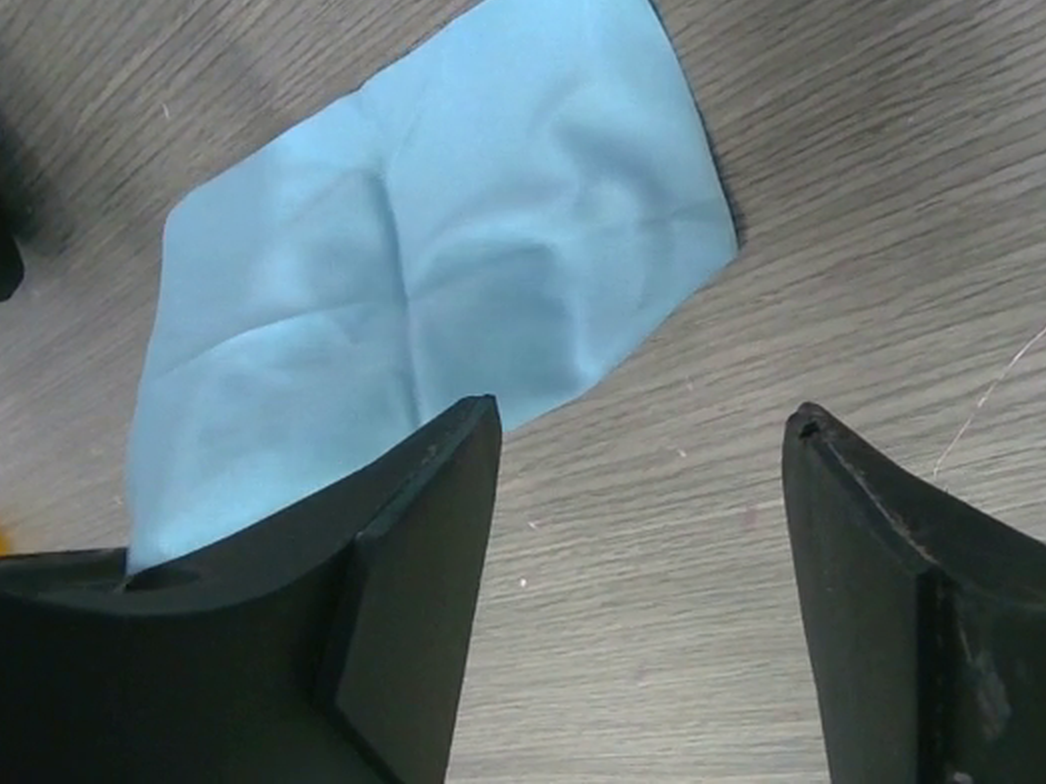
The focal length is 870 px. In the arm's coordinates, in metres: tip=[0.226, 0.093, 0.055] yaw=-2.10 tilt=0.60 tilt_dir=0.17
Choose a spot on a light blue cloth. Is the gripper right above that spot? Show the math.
Light blue cloth: at (453, 245)
Where the gripper would land: (723, 316)
Gap right in the picture ≈ -0.058 m
Gap up in the picture ≈ 0.014 m
Picture right, in the arm's axes = (cos(yaw), sin(yaw)) = (cos(-2.10), sin(-2.10)) = (-0.505, -0.863)
Picture up, in the arm's axes = (-sin(yaw), cos(yaw)) = (0.863, -0.505)
Move = gap right × picture right + gap up × picture up = -0.058 × (-0.505, -0.863) + 0.014 × (0.863, -0.505) = (0.041, 0.043) m
New position = tip + move = (0.226, 0.093) + (0.041, 0.043) = (0.267, 0.136) m
Length of the move = √(0.041² + 0.043²) = 0.059 m
Lined up (within 0.02 m)? 0.059 ≥ 0.02, so no
